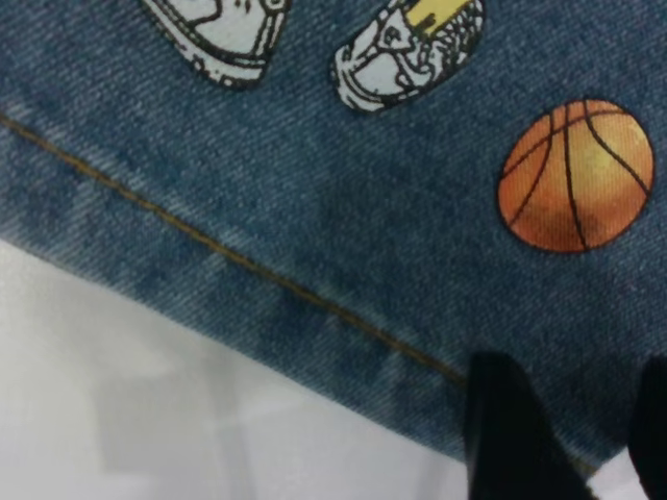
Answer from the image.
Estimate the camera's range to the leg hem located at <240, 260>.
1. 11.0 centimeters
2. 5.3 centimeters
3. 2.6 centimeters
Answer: 1
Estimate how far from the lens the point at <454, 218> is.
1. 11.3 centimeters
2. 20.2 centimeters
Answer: 1
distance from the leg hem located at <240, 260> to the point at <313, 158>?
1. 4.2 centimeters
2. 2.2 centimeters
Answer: 2
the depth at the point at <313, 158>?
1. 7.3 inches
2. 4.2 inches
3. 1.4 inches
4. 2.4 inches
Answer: 2
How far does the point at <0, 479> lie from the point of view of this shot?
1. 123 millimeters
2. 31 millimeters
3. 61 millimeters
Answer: 1
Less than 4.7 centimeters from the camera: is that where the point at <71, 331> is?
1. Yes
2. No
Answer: 2
